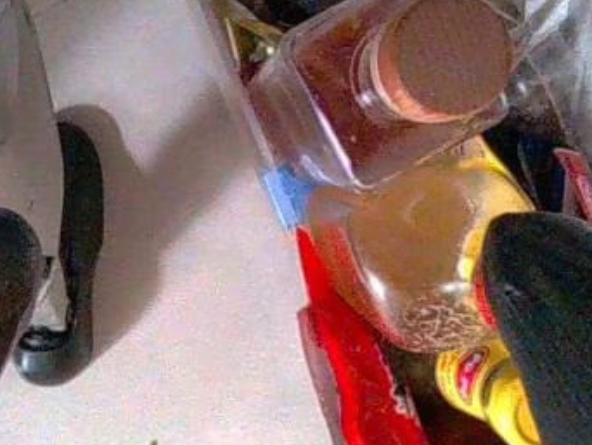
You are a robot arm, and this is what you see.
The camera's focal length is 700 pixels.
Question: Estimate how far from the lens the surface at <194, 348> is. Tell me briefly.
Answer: Looks like 59.4 centimeters.

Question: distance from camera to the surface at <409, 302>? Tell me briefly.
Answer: 29.5 centimeters, roughly.

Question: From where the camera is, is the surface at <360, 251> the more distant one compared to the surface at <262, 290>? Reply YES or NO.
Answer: NO

